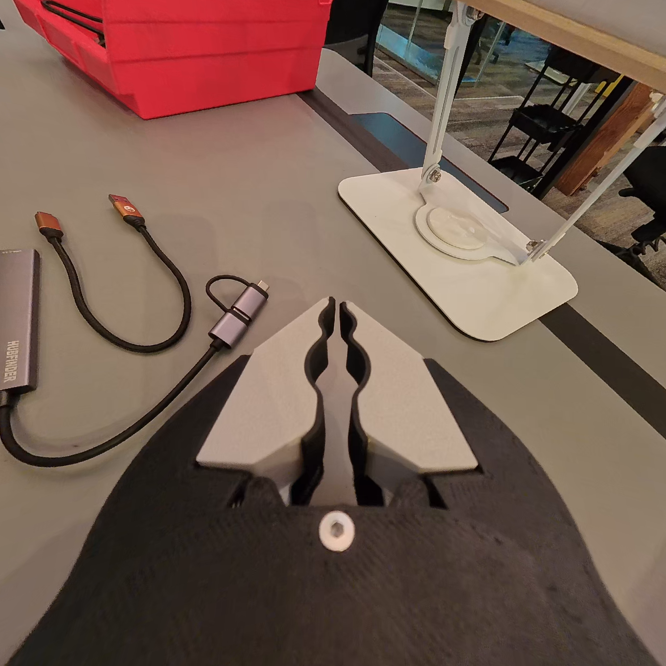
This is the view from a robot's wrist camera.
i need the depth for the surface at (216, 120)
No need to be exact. About 34 cm
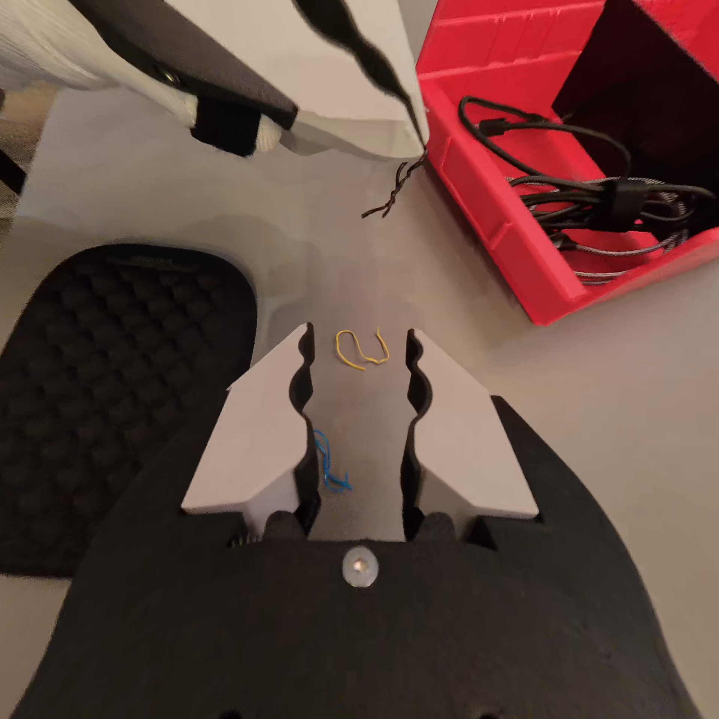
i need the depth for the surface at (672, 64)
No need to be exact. About 20 cm
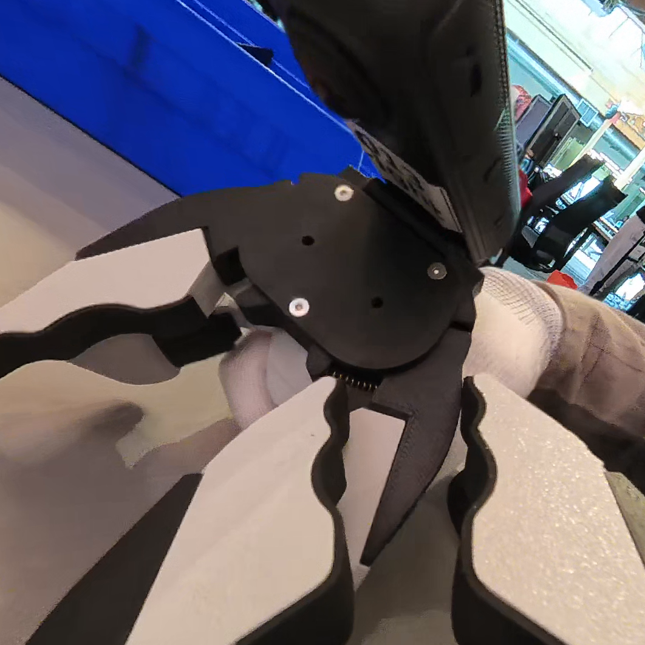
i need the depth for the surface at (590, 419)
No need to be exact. About 22 cm
